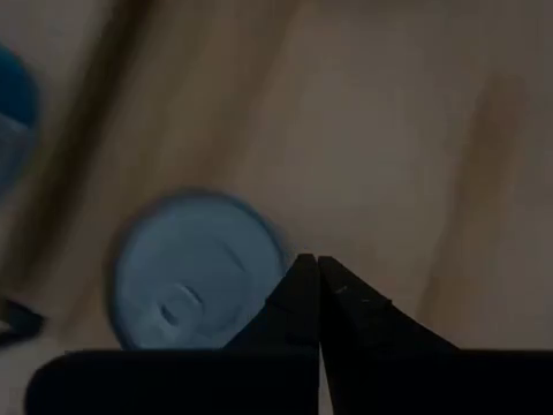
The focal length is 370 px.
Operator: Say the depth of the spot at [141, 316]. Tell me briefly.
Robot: 165 millimetres.
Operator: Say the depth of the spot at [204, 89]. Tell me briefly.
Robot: 210 millimetres.
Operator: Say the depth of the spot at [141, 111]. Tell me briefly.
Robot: 214 millimetres.
